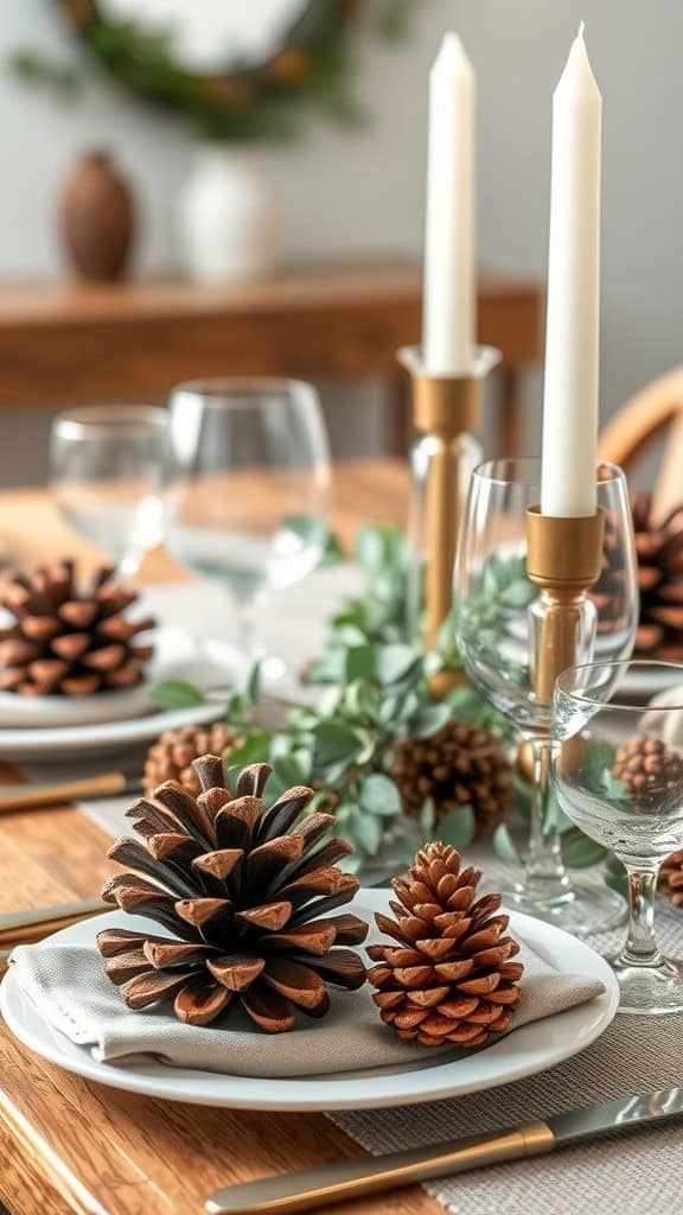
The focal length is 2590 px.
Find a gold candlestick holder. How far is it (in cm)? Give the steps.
Pixel: (441, 479)
Edges: (439, 689), (480, 347)
Span in pixels = sqrt((480 - 439)^2 + (689 - 347)^2) = 344 px
Actual span: about 19.1 cm
Depth = focal length * actual span / span in pixels = 2590 * 19.1 / 344 = 143.8 cm
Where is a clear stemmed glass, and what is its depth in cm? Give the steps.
Pixel: (514, 654)
Edges: (524, 460), (560, 923)
Span in pixels = sqrt((560 - 524)^2 + (923 - 460)^2) = 464 px
Actual span: about 21.4 cm
Depth = focal length * actual span / span in pixels = 2590 * 21.4 / 464 = 119.5 cm
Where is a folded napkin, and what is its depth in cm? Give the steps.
Pixel: (240, 1039)
Edges: (36, 1005), (594, 996)
Span in pixels = sqrt((594 - 36)^2 + (1005 - 996)^2) = 558 px
Actual span: about 21.7 cm
Depth = focal length * actual span / span in pixels = 2590 * 21.7 / 558 = 100.7 cm
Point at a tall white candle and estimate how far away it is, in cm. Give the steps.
Pixel: (574, 294)
Edges: (570, 516), (581, 24)
Span in pixels = sqrt((581 - 570)^2 + (516 - 24)^2) = 492 px
Actual span: about 22.0 cm
Depth = focal length * actual span / span in pixels = 2590 * 22.0 / 492 = 115.8 cm
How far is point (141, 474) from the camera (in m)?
1.708
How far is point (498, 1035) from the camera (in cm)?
100.9
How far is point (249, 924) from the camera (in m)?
1.019
